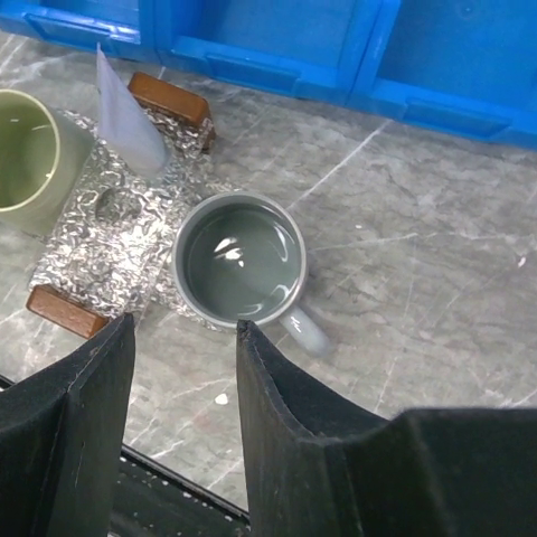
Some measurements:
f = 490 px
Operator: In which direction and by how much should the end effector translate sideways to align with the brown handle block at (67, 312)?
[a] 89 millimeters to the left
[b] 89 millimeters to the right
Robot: a
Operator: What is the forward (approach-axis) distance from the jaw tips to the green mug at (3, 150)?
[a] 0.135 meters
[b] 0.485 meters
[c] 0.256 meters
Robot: c
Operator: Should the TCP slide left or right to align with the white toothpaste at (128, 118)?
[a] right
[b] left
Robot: b
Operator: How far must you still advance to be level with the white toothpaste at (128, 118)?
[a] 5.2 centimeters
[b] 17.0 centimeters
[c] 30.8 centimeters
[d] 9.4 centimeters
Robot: b
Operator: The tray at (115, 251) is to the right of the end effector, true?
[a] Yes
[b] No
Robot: b
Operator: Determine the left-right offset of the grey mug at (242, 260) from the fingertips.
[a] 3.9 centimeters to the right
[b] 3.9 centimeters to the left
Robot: a
